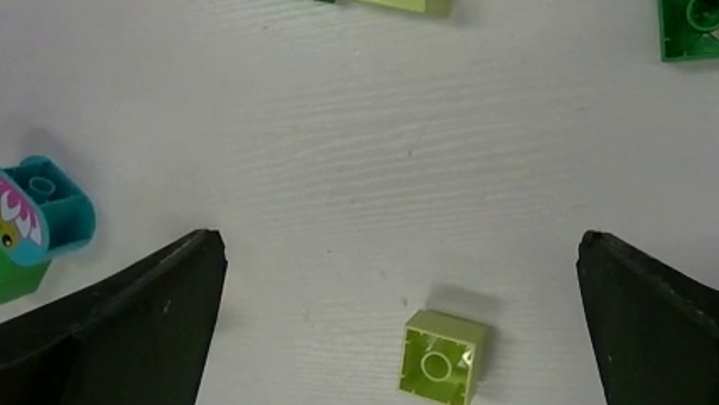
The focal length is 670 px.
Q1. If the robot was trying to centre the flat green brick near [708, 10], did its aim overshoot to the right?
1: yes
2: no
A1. 2

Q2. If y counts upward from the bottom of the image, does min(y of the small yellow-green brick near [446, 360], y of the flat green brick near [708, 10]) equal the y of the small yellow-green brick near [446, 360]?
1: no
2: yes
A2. 2

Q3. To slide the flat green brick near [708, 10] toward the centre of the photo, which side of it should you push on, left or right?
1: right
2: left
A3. 1

